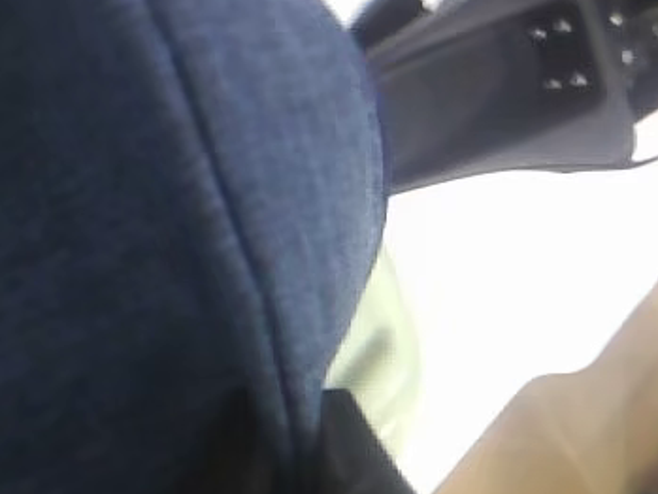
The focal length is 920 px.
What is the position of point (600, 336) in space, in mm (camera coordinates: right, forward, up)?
(165, 580, -54)

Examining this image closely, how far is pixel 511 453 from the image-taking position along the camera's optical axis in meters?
1.482

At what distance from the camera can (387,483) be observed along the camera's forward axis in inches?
3.67

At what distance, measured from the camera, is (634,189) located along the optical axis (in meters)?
0.630

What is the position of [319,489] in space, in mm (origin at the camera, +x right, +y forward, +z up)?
(-1, 94, -24)

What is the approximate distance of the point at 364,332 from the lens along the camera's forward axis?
0.467 metres

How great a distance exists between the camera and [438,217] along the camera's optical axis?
51.2cm

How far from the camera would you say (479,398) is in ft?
1.669

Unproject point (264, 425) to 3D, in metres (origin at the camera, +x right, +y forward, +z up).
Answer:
(-0.007, 0.104, -0.020)

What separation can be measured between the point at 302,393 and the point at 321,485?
0.041 feet

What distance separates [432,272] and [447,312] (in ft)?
0.075

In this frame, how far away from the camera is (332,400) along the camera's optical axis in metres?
0.113

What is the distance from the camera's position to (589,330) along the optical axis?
0.574 metres

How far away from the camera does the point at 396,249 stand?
489 millimetres
